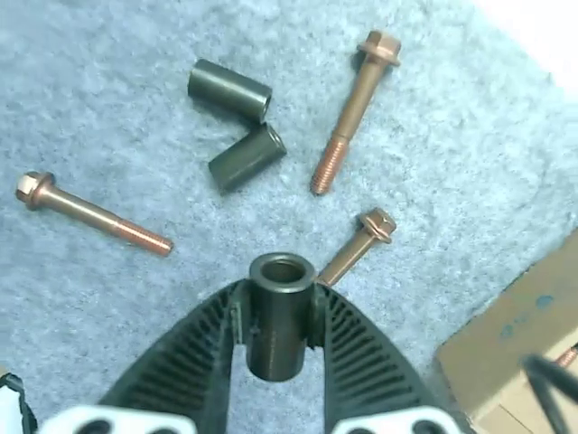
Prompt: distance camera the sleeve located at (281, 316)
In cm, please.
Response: 11 cm

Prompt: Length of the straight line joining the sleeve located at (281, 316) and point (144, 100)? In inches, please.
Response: 5 in

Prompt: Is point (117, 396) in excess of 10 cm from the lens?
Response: no

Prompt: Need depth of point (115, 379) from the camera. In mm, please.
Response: 241 mm

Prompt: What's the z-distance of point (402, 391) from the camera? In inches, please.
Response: 3 in

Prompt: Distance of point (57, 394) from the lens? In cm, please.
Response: 24 cm

